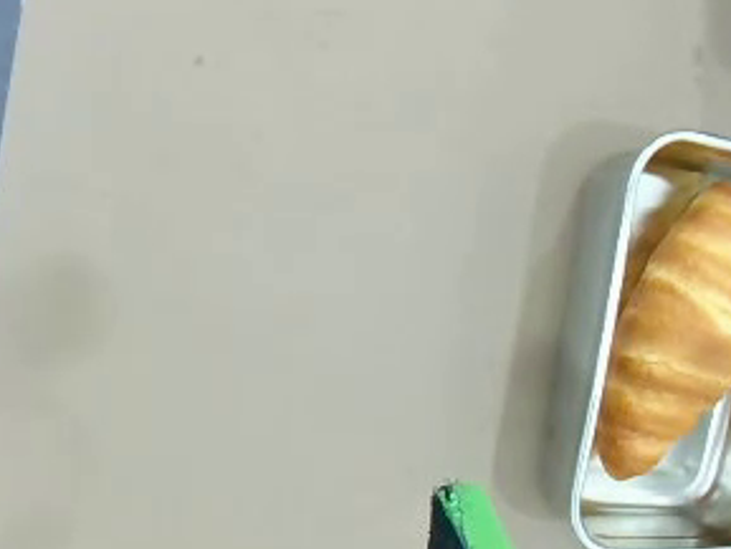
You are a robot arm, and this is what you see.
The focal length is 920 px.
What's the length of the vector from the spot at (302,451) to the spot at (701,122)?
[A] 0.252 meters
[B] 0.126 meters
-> [A]
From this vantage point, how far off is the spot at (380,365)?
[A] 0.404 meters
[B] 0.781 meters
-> [A]
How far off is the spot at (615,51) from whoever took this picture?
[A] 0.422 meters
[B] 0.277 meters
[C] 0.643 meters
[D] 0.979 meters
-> [A]
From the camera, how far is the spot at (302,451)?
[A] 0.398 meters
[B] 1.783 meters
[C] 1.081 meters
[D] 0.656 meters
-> [A]
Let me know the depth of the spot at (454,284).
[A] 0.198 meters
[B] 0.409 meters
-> [B]
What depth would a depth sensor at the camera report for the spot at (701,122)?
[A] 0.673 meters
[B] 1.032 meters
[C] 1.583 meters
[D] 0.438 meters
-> [D]
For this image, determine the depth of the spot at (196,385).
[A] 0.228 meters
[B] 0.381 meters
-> [B]
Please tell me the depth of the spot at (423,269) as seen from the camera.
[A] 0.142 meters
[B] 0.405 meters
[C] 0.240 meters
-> [B]
